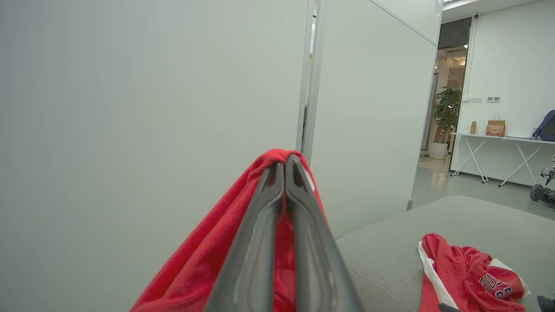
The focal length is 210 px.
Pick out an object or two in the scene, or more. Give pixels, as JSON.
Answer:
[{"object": "jersey", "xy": [277, 157]}]

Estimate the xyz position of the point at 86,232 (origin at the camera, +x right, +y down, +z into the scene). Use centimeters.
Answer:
(-49.0, 17.3, 51.6)

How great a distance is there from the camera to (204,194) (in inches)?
26.15

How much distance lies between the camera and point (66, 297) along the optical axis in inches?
20.19

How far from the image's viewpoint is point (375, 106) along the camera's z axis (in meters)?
1.048

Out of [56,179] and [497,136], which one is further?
[497,136]

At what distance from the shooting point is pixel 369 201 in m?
1.180

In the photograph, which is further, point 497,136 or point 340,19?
point 497,136

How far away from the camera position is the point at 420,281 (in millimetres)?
479

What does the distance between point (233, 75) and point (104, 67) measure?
312 millimetres

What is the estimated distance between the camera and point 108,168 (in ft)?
1.685

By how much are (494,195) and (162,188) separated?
382.5 cm

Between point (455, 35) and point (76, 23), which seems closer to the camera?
point (76, 23)

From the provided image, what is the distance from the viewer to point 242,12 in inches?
23.35

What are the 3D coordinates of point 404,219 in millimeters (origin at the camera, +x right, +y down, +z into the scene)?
(493, 214, 811)

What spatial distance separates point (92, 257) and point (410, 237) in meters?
0.925

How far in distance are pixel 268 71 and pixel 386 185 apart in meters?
0.975

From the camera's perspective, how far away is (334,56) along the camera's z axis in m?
0.837
